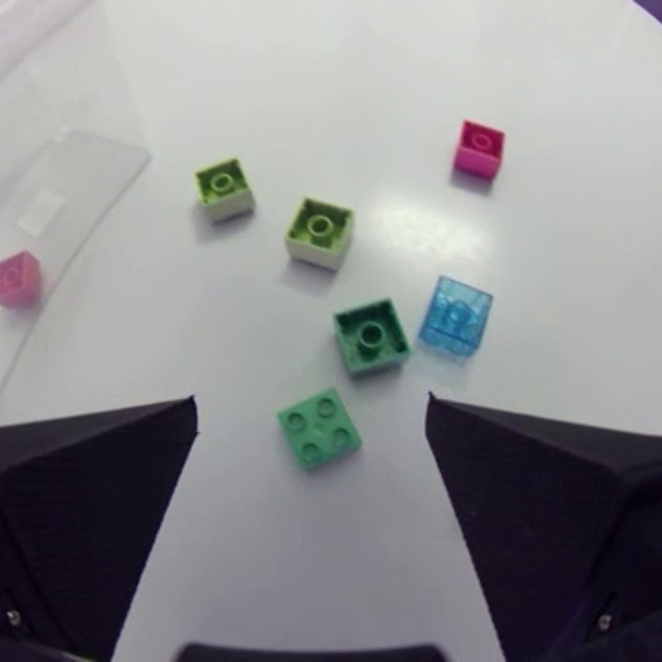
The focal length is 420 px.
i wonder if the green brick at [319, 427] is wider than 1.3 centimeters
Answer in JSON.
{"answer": true}
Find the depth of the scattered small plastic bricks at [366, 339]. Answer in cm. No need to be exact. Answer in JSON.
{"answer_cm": 22}
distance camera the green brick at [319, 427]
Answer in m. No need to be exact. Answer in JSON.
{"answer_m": 0.19}
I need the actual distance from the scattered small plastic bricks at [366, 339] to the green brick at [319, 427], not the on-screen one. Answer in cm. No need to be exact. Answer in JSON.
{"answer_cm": 5}
